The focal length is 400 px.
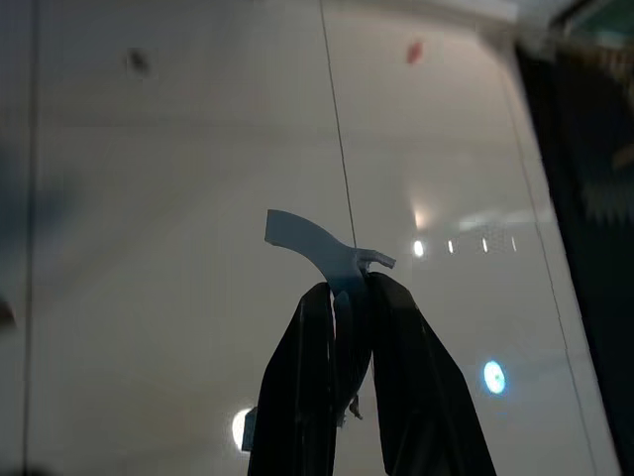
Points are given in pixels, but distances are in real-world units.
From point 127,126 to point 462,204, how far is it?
79.2 cm

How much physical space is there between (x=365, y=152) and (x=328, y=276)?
850 millimetres

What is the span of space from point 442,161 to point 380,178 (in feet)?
0.69

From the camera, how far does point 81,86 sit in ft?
2.75

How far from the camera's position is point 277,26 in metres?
0.93

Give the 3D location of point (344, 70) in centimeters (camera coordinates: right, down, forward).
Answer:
(6.6, -39.0, 96.4)

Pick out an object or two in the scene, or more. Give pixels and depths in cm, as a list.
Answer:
- curved grey plastic scrap [319, 245]: 10.6 cm

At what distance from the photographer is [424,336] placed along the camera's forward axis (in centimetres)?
8.0

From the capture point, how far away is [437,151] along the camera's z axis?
1027mm

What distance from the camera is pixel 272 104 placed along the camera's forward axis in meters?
0.87

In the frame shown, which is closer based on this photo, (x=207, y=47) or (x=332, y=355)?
(x=332, y=355)

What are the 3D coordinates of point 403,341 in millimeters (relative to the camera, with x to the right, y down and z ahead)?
(17, 21, 79)

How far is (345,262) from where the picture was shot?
104 mm

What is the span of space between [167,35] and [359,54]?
449 millimetres

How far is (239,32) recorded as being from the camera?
88.7 cm

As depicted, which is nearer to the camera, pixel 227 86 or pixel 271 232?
pixel 271 232

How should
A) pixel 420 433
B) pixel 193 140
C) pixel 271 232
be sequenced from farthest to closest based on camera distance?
pixel 193 140
pixel 271 232
pixel 420 433

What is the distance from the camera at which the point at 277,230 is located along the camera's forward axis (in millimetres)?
108
